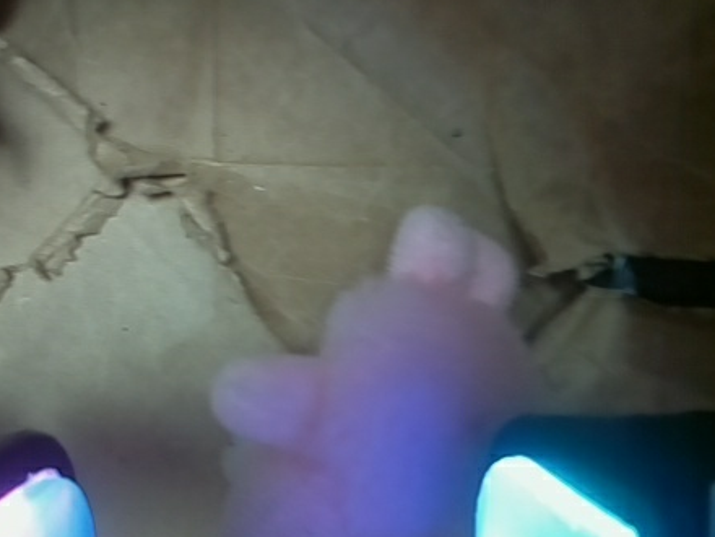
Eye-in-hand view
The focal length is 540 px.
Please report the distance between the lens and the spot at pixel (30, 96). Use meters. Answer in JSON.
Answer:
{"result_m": 0.100}
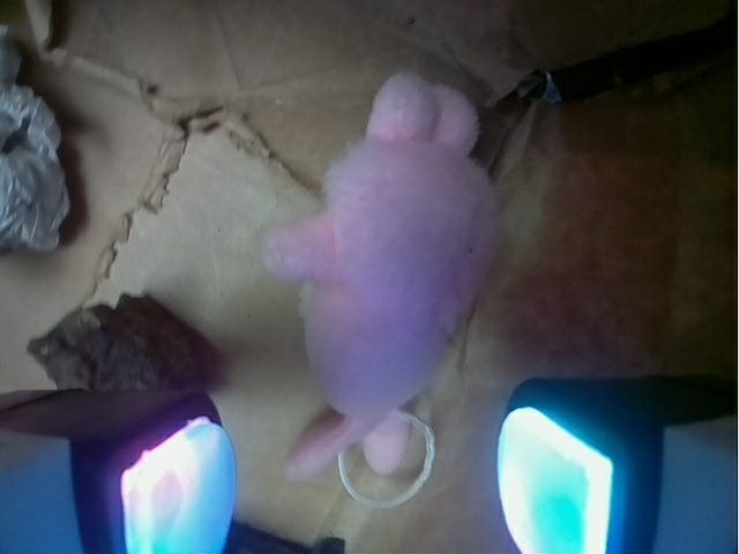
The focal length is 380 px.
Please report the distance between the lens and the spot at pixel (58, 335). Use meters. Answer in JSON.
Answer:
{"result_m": 0.081}
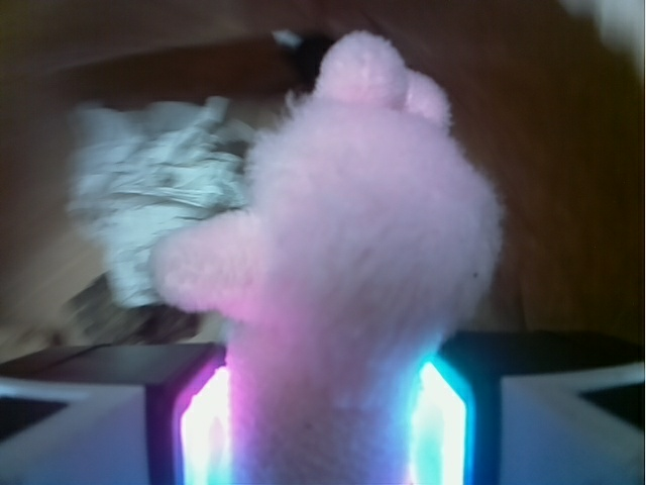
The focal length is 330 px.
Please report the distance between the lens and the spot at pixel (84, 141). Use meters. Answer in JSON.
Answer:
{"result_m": 0.113}
